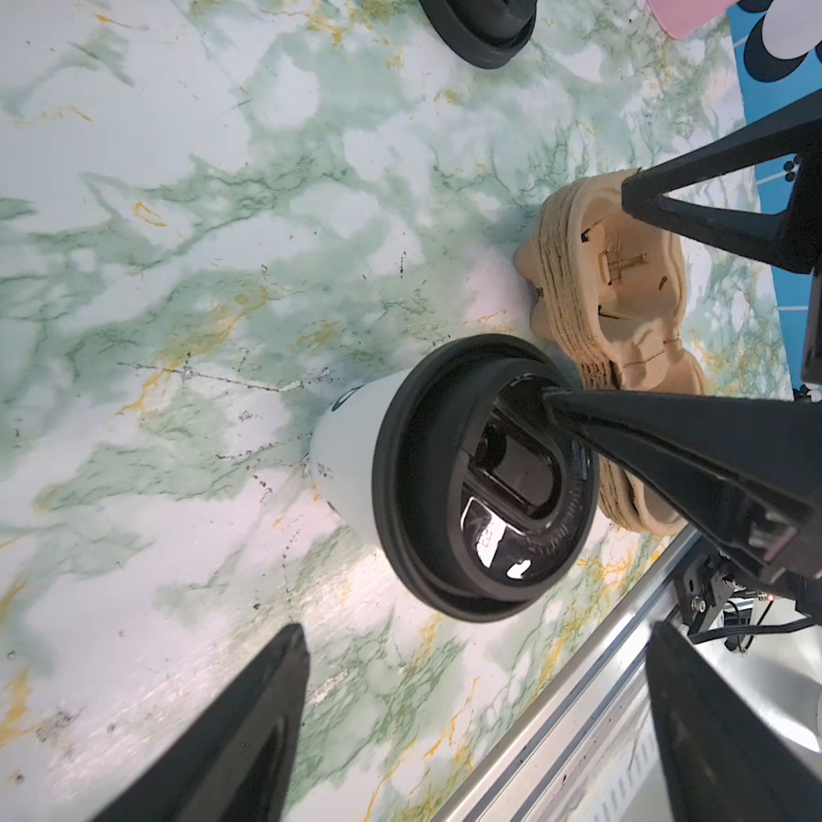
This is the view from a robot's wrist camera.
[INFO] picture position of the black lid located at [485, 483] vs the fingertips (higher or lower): higher
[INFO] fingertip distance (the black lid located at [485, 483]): 52 millimeters
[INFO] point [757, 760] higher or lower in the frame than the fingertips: lower
